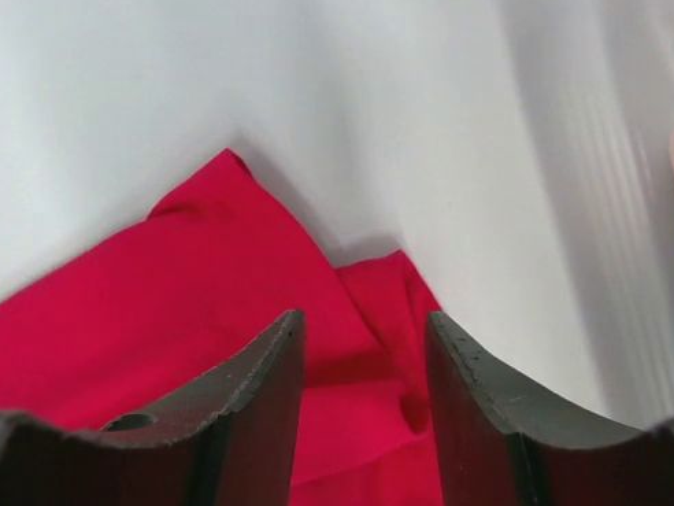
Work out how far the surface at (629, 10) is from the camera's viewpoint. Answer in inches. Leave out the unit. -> 8.5
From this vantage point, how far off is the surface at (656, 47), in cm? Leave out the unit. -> 21.8
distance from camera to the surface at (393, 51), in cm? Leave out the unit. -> 23.3
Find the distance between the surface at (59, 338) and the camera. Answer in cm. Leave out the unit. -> 26.8
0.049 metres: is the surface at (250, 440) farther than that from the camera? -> yes
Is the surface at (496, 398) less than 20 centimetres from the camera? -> yes
